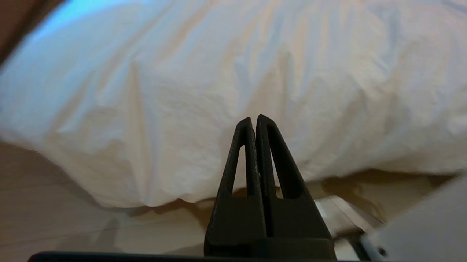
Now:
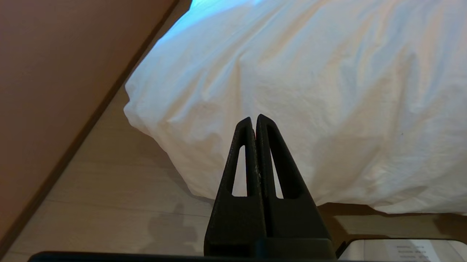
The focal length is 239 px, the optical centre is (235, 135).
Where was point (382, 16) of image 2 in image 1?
[263, 18]
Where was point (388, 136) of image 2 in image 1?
[278, 123]
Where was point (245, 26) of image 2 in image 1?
[136, 23]
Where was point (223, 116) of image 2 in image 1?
[124, 120]
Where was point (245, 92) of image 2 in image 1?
[145, 93]
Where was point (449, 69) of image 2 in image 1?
[314, 64]
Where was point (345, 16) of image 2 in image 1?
[233, 17]
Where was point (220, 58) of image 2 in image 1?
[113, 58]
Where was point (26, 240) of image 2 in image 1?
out of view
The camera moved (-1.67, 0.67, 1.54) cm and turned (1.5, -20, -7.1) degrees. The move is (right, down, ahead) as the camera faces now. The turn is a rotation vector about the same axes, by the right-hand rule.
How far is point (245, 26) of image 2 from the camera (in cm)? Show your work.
Same point in image 1: (136, 23)
Lens distortion: small
Without the rotation = (136, 23) rotated by (-1.5, 20, 7.1) degrees = (238, 32)
Shift in x = 238 - 245 = -7 px, too small to triangulate
Depth ≈ 50.4 cm
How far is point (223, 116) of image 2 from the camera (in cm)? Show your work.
Same point in image 1: (124, 120)
Lens distortion: small
Without the rotation = (124, 120) rotated by (-1.5, 20, 7.1) degrees = (216, 120)
Shift in x = 216 - 223 = -7 px, too small to triangulate
Depth ≈ 48.8 cm
